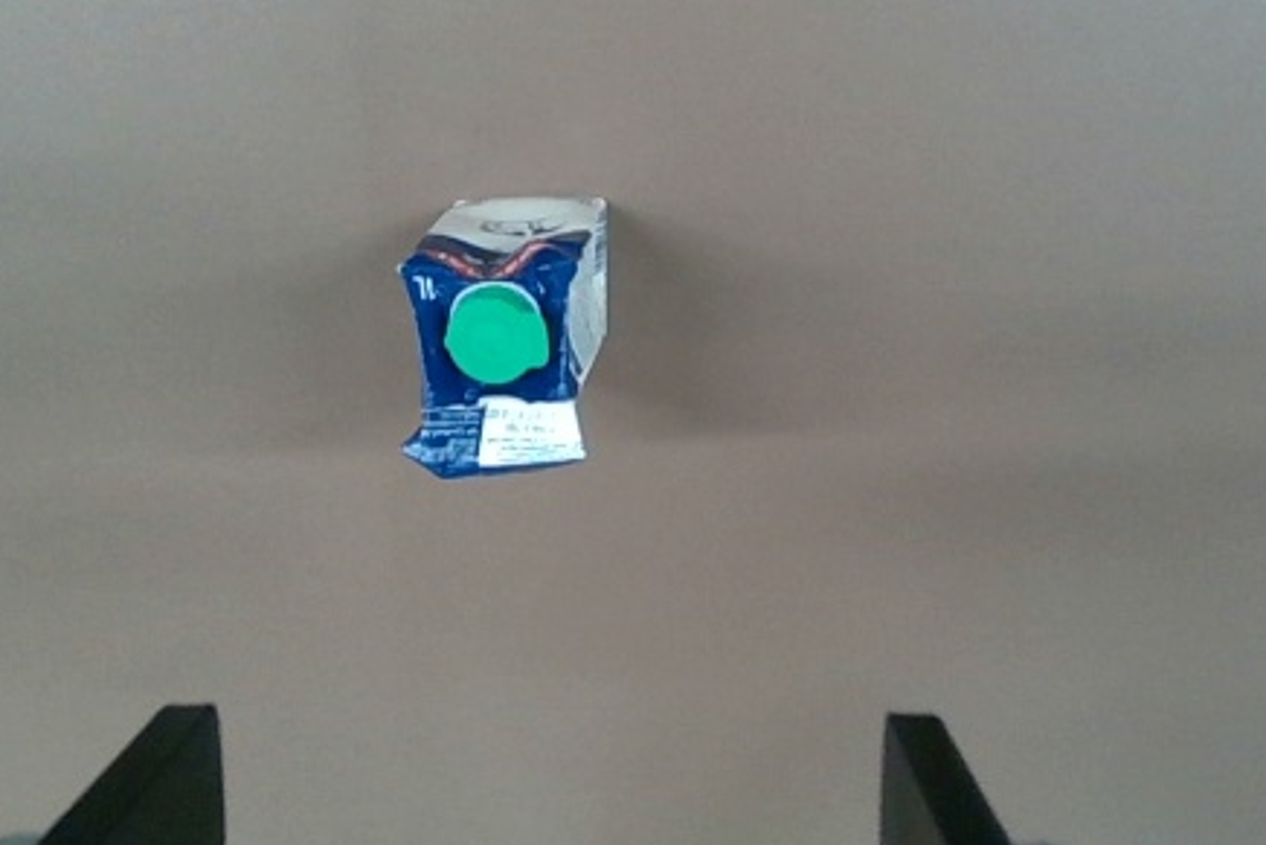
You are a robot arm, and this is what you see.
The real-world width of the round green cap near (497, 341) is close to 3.3 cm.
